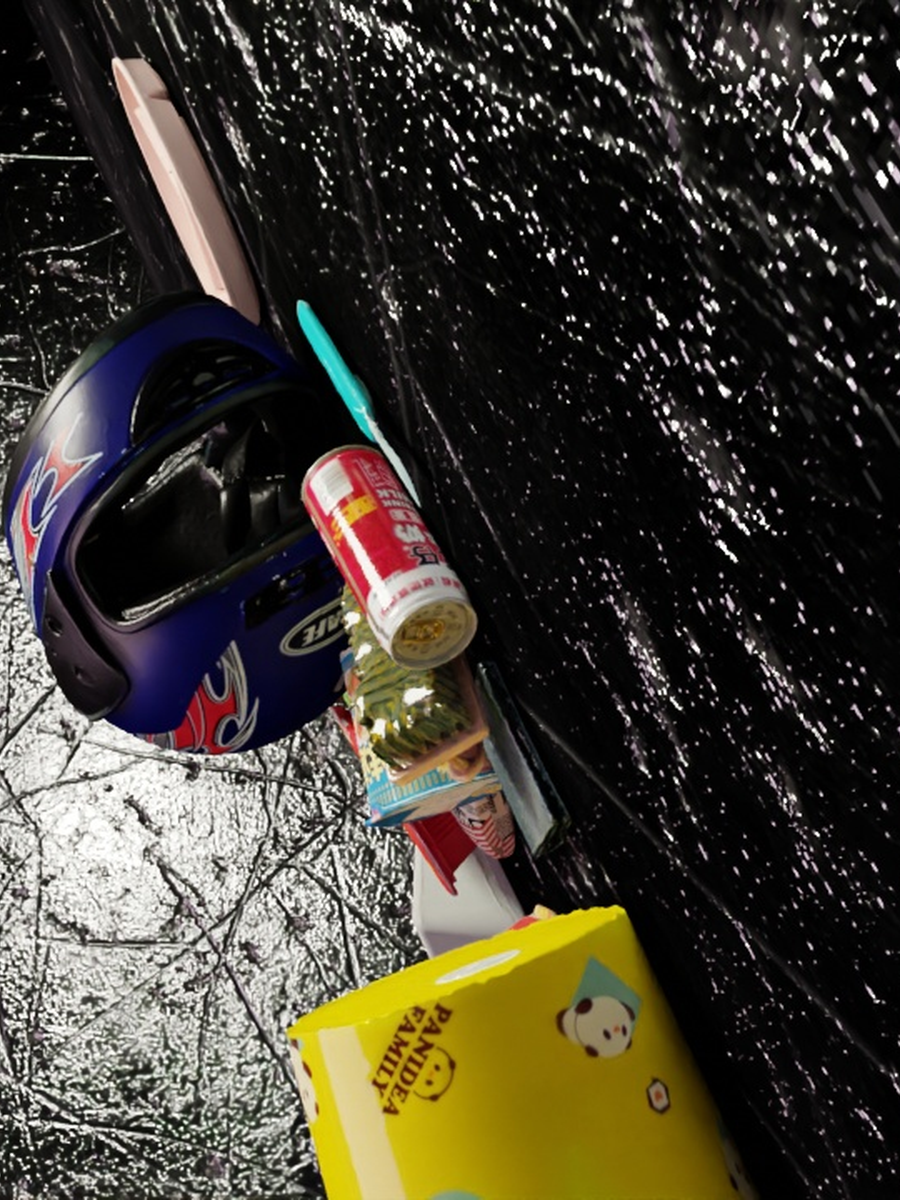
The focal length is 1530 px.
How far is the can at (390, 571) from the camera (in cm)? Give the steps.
Opposite edges: (328, 451), (448, 662)
Real size ≈ 13.1 cm
Size in the image = √((448 − 328)² + (662 − 451)²) = 243 px
Distance from the camera = focal length × real size / size in the image = 1530 × 13.1 / 243 = 82.5 cm
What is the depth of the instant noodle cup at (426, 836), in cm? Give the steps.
Opposite edges: (332, 709), (456, 887)
Real size ≈ 18.6 cm
Size in the image = √((456 − 332)² + (887 − 709)²) = 217 px
Distance from the camera = focal length × real size / size in the image = 1530 × 18.6 / 217 = 131.1 cm
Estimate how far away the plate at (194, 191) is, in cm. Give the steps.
Opposite edges: (133, 58), (251, 321)
Real size ≈ 22.2 cm
Size in the image = √((251 − 133)² + (321 − 58)²) = 288 px
Distance from the camera = focal length × real size / size in the image = 1530 × 22.2 / 288 = 117.9 cm
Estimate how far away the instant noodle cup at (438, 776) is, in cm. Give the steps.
Opposite edges: (358, 763), (489, 729)
Real size ≈ 8.5 cm
Size in the image = √((489 − 358)² + (763 − 729)²) = 135 px
Distance from the camera = focal length × real size / size in the image = 1530 × 8.5 / 135 = 96.3 cm
